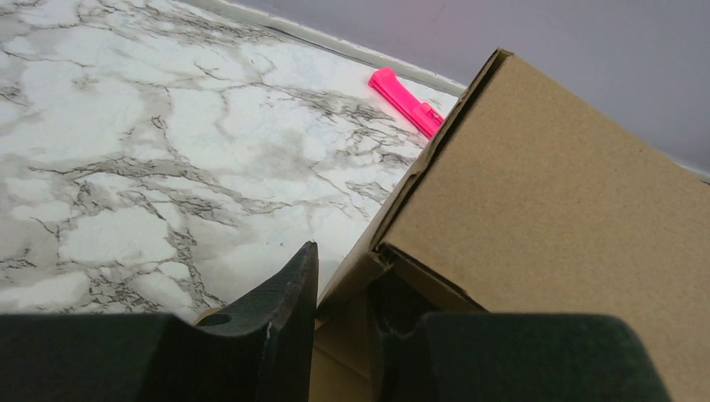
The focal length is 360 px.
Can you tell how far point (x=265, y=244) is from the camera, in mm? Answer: Approx. 242 mm
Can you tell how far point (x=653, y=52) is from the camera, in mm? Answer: Approx. 386 mm
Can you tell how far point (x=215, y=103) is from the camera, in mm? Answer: Approx. 293 mm
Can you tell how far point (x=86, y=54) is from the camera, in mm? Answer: Approx. 278 mm
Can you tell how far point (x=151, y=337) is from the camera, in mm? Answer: Approx. 34 mm
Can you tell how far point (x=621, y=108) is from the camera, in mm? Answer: Approx. 448 mm
